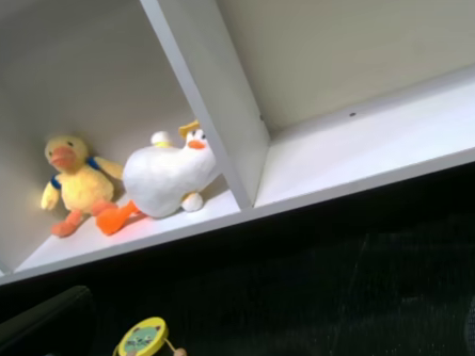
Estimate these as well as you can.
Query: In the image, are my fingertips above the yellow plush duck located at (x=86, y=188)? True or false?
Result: False.
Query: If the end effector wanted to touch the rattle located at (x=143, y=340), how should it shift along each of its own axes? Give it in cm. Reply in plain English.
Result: 11.8 cm left, 21.3 cm down and 15.7 cm forward in the gripper frame.
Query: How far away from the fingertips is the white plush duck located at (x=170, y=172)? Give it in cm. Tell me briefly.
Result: Looks like 27.2 cm.
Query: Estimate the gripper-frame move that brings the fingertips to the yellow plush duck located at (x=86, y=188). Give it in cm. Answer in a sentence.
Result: In the gripper frame, the offset from the fingertips to the yellow plush duck located at (x=86, y=188) is 23.3 cm left, 13.5 cm down and 32.4 cm forward.
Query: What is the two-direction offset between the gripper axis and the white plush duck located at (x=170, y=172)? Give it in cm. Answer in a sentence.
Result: The alignment correction needed for the white plush duck located at (x=170, y=172) in the gripper frame is 9.6 cm left and 7.3 cm down.
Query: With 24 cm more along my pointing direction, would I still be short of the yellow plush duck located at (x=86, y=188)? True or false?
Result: true
